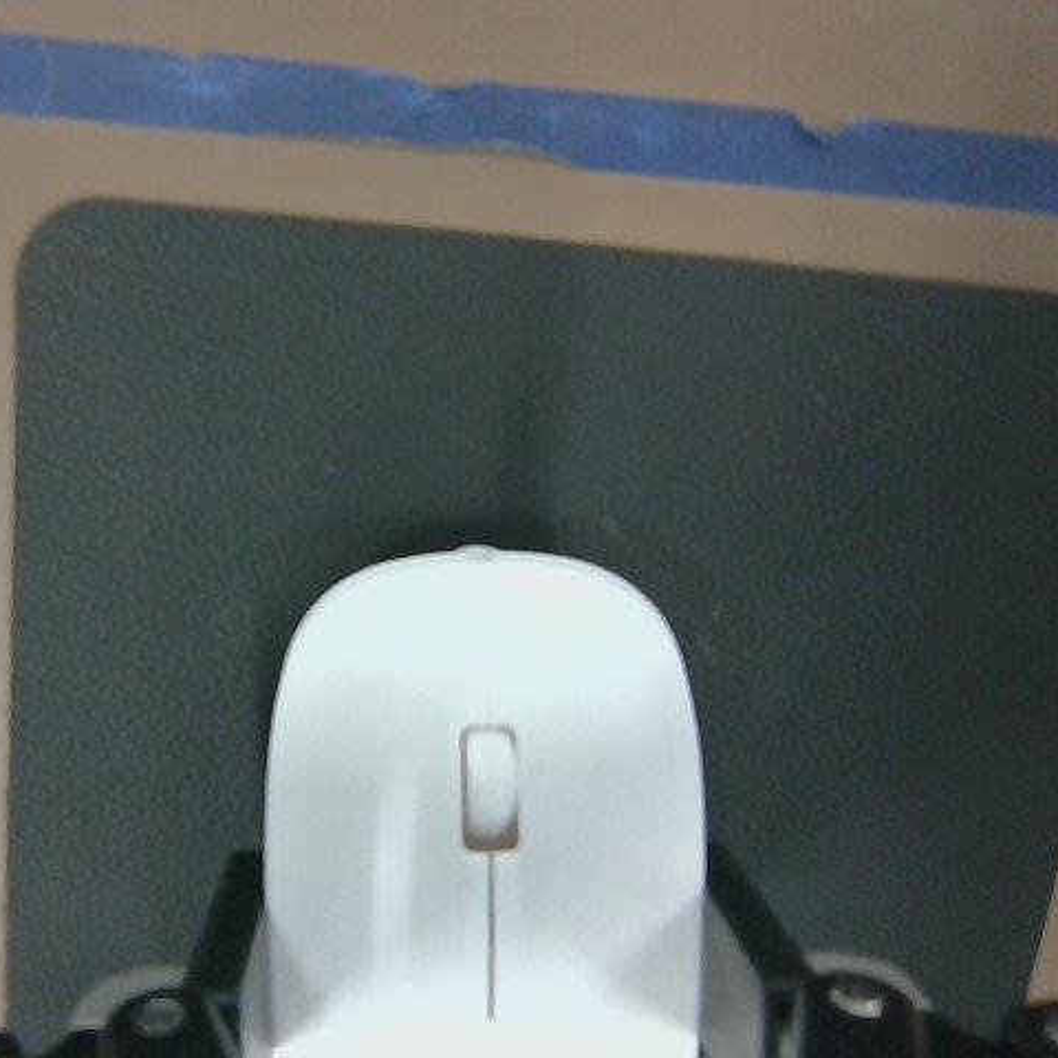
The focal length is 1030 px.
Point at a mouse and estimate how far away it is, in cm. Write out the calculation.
Pixel: (486, 821)
Edges: (265, 802), (702, 802)
Apparent size = 702 - 265 = 437 px
Real size ~ 5.7 cm
Depth = focal length * real size / apparent size = 1030 * 5.7 / 437 = 13.4 cm
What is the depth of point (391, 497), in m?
0.146
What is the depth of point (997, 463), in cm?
15.0
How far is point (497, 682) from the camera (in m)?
0.132
